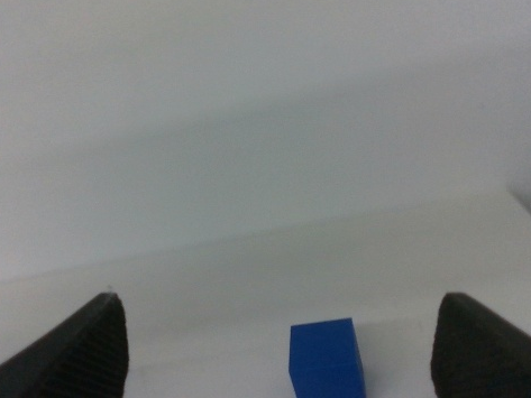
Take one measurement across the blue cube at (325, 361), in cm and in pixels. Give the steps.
Physical size ≈ 4.9 cm
Endpoints: (289, 367), (359, 357)
Size in pixels = √((359 − 289)² + (367 − 357)²) = 71 px
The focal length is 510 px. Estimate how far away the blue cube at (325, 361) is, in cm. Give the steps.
Depth = focal length × physical size ÷ size in pixels = 510 × 4.9 ÷ 71 = 35.2 cm
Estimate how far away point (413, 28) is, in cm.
55.7
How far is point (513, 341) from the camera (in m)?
0.092
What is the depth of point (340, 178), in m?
0.651
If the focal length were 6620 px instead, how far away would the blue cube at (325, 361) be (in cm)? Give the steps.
Depth = focal length × physical size ÷ size in pixels = 6620 × 4.9 ÷ 71 = 456.9 cm
